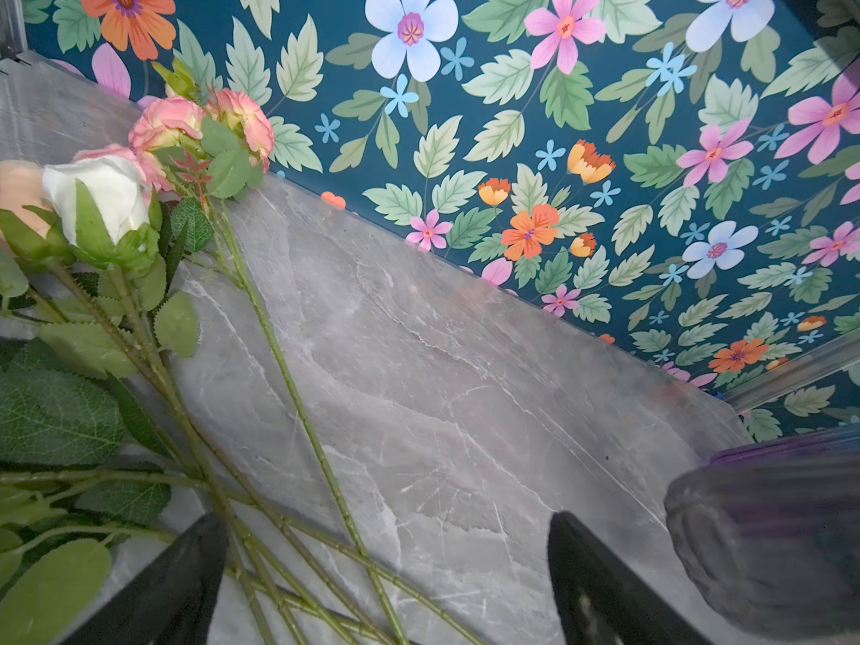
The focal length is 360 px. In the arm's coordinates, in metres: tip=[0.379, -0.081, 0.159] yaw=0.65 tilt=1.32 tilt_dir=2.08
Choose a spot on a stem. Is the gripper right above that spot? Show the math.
Stem: pixel (228, 231)
Spot straight below the gripper: (260, 626)
Error right in the picture ≈ -0.096 m
Error up in the picture ≈ 0.231 m
Picture right, in the arm's axes = (cos(yaw), sin(yaw)) = (cos(0.65), sin(0.65)) = (0.796, 0.605)
Picture up, in the arm's axes = (-sin(yaw), cos(yaw)) = (-0.605, 0.796)
Move = error right * picture right + error up * picture up = -0.096 * (0.796, 0.605) + 0.231 * (-0.605, 0.796) = (-0.216, 0.126) m
Target = tip + move = (0.379, -0.081) + (-0.216, 0.126) = (0.163, 0.045) m
Length of the move = sqrt((-0.216)^2 + 0.126^2) = 0.250 m
Lined up (within 0.02 m)? 0.250 >= 0.02, so no
